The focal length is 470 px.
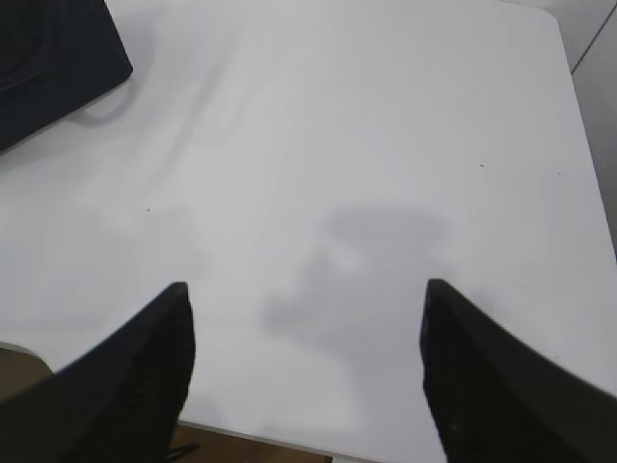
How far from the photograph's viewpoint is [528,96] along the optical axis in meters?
0.538

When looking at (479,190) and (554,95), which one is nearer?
(479,190)

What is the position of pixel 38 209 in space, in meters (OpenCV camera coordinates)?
(-0.226, -0.004, 0.395)

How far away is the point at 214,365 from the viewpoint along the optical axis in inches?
13.21

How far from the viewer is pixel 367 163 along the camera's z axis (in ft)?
1.504

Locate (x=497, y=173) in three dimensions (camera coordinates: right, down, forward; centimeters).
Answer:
(18.4, -4.0, 46.7)

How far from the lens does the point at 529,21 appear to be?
629mm

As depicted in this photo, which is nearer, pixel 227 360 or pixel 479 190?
pixel 227 360

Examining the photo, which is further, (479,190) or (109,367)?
(479,190)

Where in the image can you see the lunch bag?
(48, 58)

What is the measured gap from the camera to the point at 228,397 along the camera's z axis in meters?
0.324

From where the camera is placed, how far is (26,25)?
13.96 inches

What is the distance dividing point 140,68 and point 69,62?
12.6cm

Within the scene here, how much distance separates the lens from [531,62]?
578 millimetres

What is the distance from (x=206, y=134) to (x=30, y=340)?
0.230 meters

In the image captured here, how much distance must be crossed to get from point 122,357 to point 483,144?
0.467m

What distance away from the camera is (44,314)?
1.133ft

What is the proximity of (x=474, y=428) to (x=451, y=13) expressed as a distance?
2.073 feet

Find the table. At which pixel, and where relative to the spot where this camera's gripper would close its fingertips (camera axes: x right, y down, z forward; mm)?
(337, 145), offset (28, -94, 347)
